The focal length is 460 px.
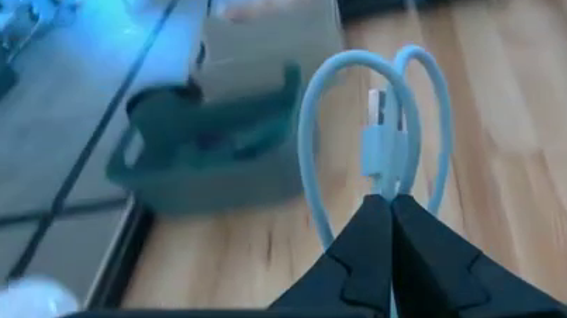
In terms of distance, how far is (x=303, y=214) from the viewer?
0.451 m

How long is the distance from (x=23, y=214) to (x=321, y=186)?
2138 millimetres

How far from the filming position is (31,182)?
7.876ft

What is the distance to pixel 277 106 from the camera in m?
0.525

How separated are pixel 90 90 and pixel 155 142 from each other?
2.561m

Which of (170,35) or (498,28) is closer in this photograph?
(498,28)

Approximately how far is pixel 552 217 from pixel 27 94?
3432 millimetres

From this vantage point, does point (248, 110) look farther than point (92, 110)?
No

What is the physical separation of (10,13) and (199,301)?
4.304m

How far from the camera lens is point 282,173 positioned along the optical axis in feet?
1.412

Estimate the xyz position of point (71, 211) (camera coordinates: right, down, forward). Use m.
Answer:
(-0.897, 0.223, 2.101)

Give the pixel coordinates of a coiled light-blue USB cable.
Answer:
(373, 124)

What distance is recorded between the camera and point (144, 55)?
2.929 metres

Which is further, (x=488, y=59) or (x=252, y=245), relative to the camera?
(x=488, y=59)

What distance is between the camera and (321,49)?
1.709 feet

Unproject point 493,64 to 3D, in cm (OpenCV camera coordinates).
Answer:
(23.5, -10.7, 48.1)

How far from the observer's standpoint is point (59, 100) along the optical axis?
295.4 centimetres

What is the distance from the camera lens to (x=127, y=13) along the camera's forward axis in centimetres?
355.0
